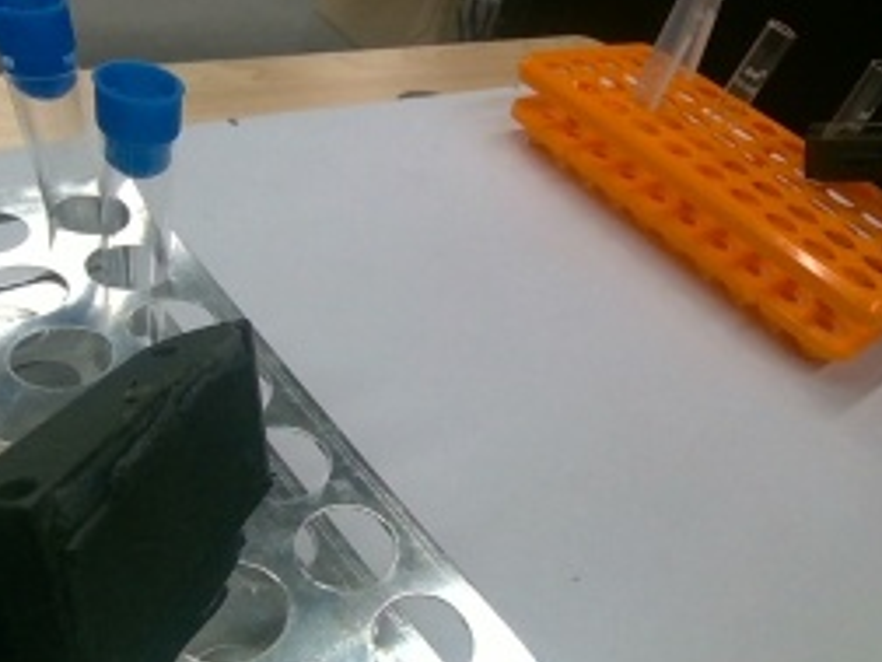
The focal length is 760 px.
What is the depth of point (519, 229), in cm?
38.0
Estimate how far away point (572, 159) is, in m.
0.422
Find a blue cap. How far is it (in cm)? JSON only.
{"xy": [134, 89], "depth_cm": 15.2}
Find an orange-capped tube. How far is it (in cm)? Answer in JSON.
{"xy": [684, 40], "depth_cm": 39.6}
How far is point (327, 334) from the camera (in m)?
0.286
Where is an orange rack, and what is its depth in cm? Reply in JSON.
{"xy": [820, 253], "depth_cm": 35.6}
